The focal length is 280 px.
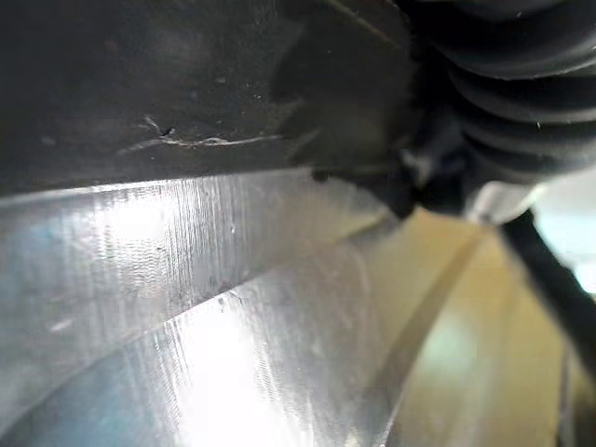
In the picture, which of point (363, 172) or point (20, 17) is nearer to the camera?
point (20, 17)

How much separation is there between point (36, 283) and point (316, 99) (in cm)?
5.6

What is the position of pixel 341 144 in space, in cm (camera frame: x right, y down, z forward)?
(0.9, -2.4, 7.6)

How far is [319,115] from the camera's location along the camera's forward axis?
2.52 inches

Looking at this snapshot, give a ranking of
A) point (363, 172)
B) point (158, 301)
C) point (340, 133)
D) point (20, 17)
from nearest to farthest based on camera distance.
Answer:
point (20, 17)
point (158, 301)
point (340, 133)
point (363, 172)

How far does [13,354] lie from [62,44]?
38 millimetres

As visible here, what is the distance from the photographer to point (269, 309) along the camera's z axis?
0.071 metres

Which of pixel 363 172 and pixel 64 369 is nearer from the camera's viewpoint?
pixel 64 369

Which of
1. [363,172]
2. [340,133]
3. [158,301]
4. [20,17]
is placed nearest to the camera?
[20,17]

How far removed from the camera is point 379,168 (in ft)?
0.316

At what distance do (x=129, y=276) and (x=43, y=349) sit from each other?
14 mm

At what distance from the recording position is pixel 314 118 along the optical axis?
0.064 m

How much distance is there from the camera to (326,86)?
59 millimetres

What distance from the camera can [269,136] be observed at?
0.202 ft

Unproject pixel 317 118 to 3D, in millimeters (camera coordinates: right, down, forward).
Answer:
(2, -26, 65)

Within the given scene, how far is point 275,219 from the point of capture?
7.0cm

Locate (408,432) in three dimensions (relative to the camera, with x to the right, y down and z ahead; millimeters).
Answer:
(31, 62, 89)

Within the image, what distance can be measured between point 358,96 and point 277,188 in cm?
2.8

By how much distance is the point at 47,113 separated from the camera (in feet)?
0.110

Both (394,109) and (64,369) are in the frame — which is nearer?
(64,369)

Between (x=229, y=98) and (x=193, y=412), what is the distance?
0.055 m

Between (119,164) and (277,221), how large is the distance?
35 mm

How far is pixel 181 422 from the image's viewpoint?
4.8 cm
